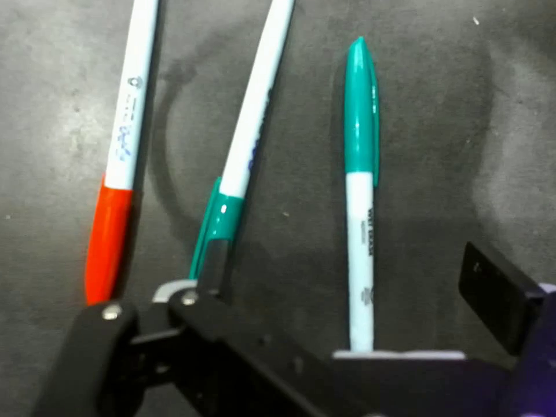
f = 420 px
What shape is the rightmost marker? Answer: Long and thin, with a tapered tip
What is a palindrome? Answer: A palindrome is a word or phrase that reads the same forwards and backwards.
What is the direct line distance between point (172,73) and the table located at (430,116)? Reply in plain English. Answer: About 11 cm.
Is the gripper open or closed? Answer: Open
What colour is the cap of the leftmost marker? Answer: Orange-red
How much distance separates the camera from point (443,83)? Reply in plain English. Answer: Looks like 18 cm.
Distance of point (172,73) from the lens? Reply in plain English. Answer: Around 17 cm.
